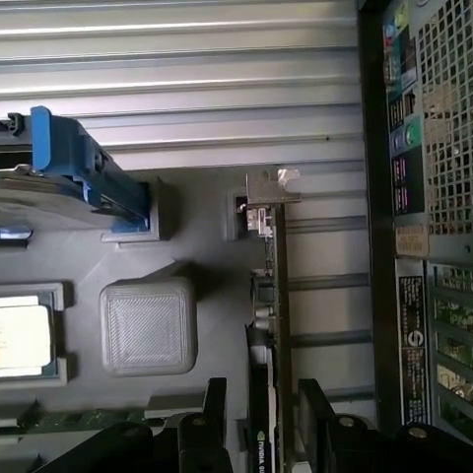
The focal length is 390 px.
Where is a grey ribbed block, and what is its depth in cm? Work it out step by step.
Location: (148, 325)
Endpoints: (146, 277), (151, 375)
Size in the image = sqrt((151 - 146)**2 + (375 - 277)**2) = 98 px
Physical size ~ 2.9 cm
Depth = focal length * physical size / size in the image = 390 * 2.9 / 98 = 11.5 cm
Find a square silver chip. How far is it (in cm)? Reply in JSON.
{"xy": [15, 335], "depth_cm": 23.0}
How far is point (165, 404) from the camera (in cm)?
23.7
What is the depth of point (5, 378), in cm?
23.4
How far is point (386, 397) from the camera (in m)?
0.25
